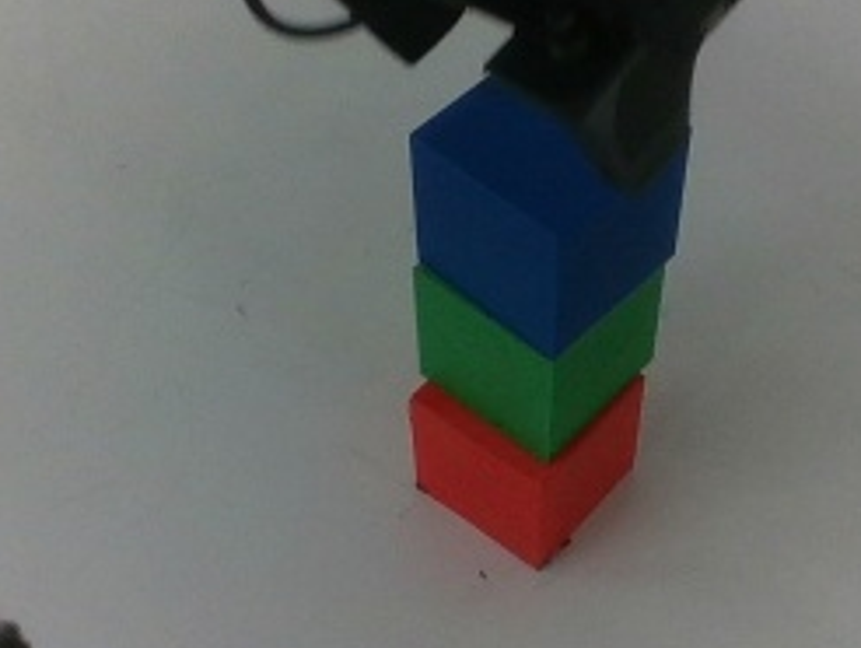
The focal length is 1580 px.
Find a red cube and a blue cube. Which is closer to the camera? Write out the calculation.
Red cube: pixel (526, 499), depth: about 45.1 cm
Blue cube: pixel (540, 239), depth: about 36.6 cm
Depths: 36.6 < 45.1
Closer to the camera: blue cube
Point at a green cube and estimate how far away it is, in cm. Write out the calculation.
Position in the image: (540, 397)
Endpoints: (420, 363), (644, 366)
Apparent size = sqrt((644 - 420)^2 + (366 - 363)^2) = 224 px
Physical size: about 6.3 cm
Distance = focal length * physical size / apparent size = 1580 * 6.3 / 224 = 44.4 cm
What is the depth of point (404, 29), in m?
0.356
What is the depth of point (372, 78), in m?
0.605
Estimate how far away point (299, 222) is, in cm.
56.3
